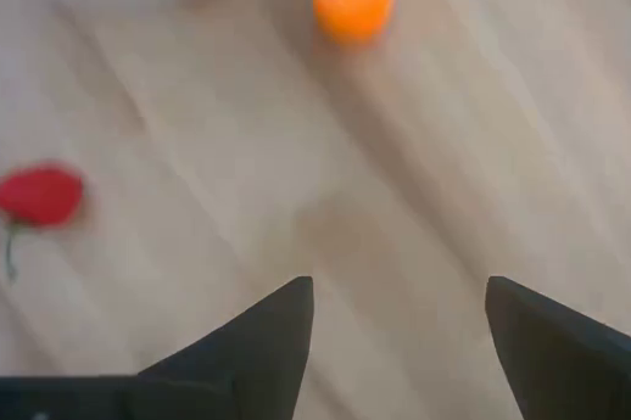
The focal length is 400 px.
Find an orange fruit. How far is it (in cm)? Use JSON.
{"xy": [351, 18], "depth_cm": 25.1}
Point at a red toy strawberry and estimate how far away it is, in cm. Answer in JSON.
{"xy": [37, 194], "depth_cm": 23.1}
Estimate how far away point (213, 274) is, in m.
0.274
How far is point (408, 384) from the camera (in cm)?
29.4
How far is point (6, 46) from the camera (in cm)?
25.4
